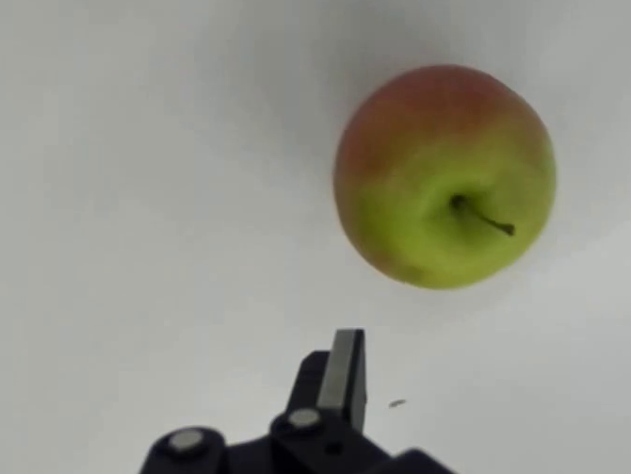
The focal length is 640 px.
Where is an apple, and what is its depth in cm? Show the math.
Pixel: (443, 175)
Edges: (444, 65), (444, 288)
Size in the image = 288 − 65 = 223 px
Physical size ≈ 6.3 cm
Distance = focal length × physical size / size in the image = 640 × 6.3 / 223 = 18.1 cm
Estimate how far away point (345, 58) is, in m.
0.211
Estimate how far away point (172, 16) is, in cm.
19.5
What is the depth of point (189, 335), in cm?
24.9
